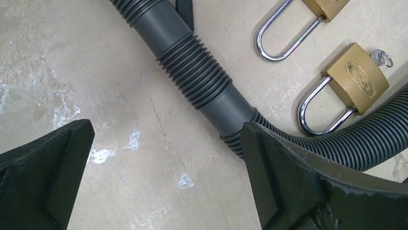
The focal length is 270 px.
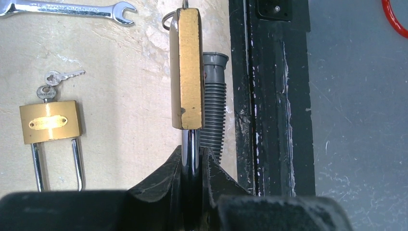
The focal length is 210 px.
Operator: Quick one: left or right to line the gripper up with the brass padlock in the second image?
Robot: Left.
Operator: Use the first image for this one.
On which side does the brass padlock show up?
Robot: Right.
